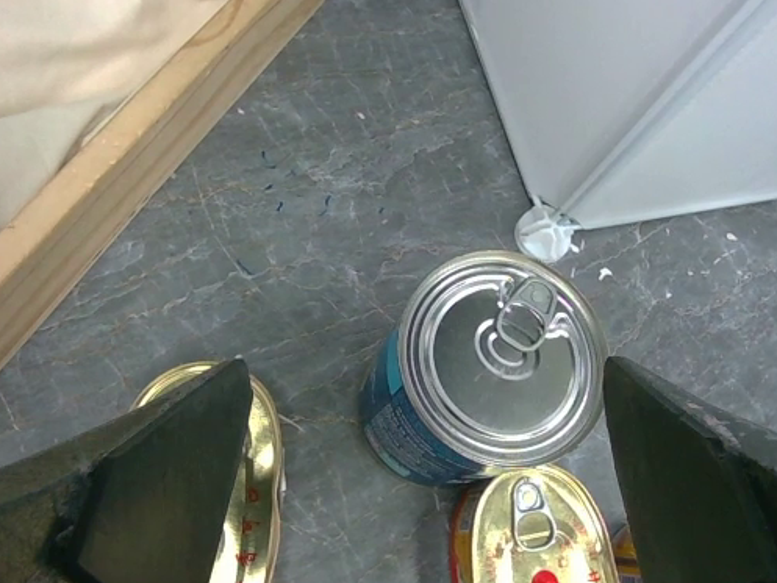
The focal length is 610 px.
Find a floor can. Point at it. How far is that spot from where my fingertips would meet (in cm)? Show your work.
Where the fingertips would meet: at (423, 371), depth ~ 14.9 cm
Floor can: at (480, 388), depth ~ 22.9 cm
Ahead = object depth - fingertip depth = 22.9 - 14.9 = 8.0 cm
Right of the fingertips ~ 2.0 cm
Down from the fingertips ~ 1.7 cm
Distance = sqrt(ahead**2 + right**2 + down**2) = sqrt(8.0**2 + 2.0**2 + 1.7**2) = 8.4 cm
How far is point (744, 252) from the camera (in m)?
0.428
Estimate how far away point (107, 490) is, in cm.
8.7
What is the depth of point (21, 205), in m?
0.263
